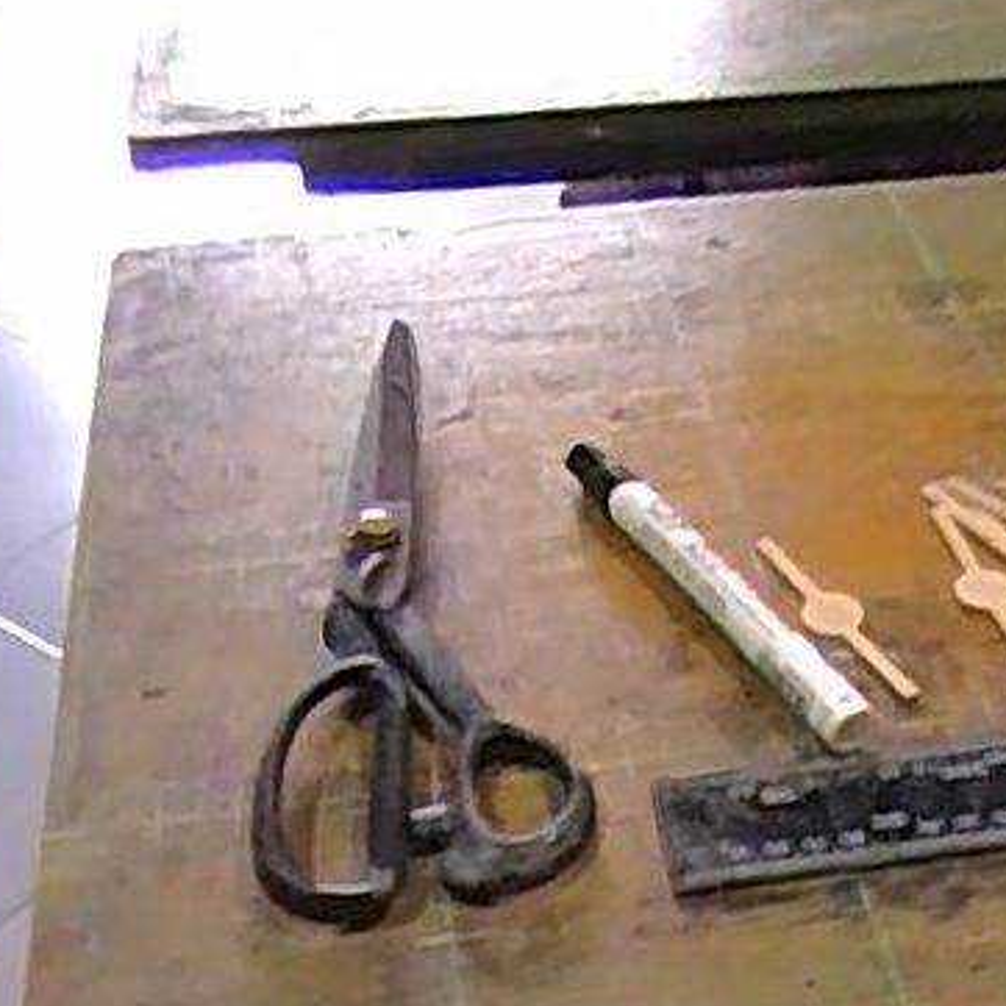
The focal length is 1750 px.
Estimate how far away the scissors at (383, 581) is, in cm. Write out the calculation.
Edge pixels: (378, 352), (576, 865)
Actual size across the line of sight ≈ 15.8 cm
Size in pixels = sqrt((576 - 378)^2 + (865 - 352)^2) = 550 px
Depth = focal length * actual size / size in pixels = 1750 * 15.8 / 550 = 50.3 cm
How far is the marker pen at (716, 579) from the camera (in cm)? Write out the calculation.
Edge pixels: (574, 443), (857, 734)
Actual size across the line of sight ≈ 11.8 cm
Size in pixels = sqrt((857 - 574)^2 + (734 - 443)^2) = 406 px
Depth = focal length * actual size / size in pixels = 1750 * 11.8 / 406 = 50.9 cm
